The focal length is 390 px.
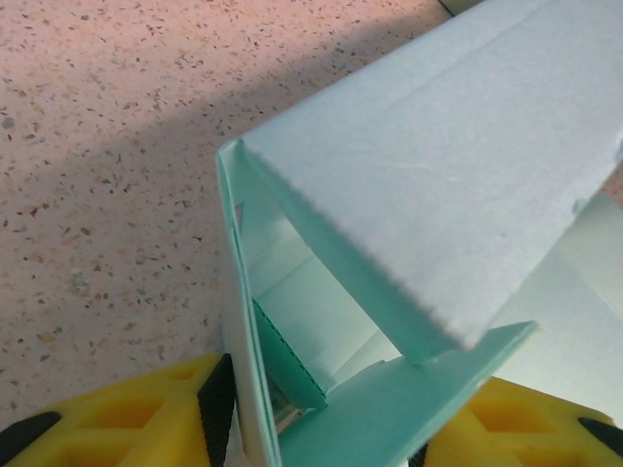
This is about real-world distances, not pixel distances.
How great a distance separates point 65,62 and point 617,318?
27.4 cm

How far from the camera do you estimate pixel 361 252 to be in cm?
6.7

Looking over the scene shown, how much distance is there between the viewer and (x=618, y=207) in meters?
0.21

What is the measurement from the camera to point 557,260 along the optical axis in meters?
0.19

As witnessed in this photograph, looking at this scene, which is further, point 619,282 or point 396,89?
point 619,282

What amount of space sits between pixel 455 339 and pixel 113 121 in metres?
0.15

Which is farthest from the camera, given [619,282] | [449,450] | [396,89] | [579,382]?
[619,282]

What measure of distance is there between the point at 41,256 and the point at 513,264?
14.4 centimetres

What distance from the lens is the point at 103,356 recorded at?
4.95 inches

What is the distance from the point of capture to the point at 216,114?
172 mm

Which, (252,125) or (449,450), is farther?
(252,125)

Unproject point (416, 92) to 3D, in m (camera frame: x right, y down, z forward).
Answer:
(0.023, -0.031, 0.086)

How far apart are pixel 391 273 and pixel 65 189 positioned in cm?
13.2

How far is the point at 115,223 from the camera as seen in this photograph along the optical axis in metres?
0.14

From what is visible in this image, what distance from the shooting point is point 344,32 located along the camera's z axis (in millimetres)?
212

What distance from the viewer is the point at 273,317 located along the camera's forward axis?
0.14m

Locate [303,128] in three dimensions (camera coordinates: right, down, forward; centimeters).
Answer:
(-0.2, -2.1, 7.7)

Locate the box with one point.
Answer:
[461,144]
